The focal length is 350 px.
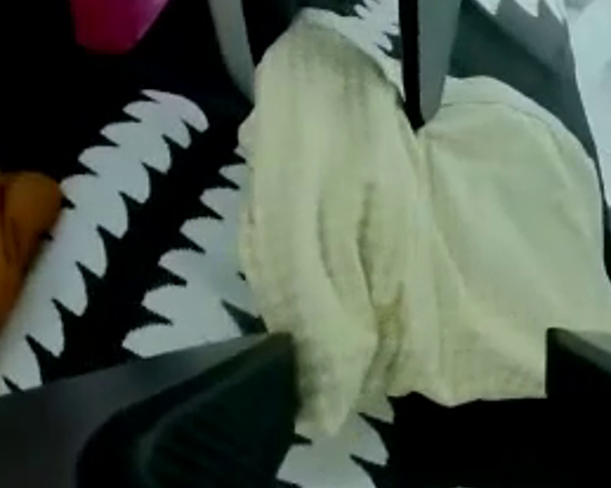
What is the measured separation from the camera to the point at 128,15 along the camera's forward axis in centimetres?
20.8

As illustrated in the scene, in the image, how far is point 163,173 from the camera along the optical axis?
18.2 cm

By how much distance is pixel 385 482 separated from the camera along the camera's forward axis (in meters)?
0.144

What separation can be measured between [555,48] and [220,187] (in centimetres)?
46.2

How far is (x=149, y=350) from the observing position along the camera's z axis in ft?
0.495

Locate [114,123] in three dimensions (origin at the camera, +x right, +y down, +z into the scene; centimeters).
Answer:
(-10.8, -6.0, 18.9)

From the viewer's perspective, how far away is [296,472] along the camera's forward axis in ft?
0.459

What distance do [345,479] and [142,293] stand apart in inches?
4.44

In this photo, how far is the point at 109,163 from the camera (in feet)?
0.585

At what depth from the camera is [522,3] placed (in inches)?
14.61

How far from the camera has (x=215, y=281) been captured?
0.539 feet

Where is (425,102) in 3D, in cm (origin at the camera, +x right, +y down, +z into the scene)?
(5.9, -7.2, 16.3)

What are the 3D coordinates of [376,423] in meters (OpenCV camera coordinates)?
(0.027, 0.080, 0.153)

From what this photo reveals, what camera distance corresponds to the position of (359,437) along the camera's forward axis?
15.0 centimetres

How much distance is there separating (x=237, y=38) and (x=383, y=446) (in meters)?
0.199

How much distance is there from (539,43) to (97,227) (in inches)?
18.87
